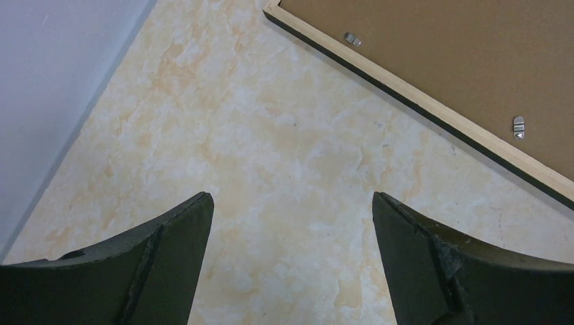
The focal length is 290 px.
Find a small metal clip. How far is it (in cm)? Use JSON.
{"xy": [519, 120], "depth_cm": 28.2}
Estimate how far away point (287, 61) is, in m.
0.374
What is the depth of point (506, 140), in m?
0.284
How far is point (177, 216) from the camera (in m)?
0.108
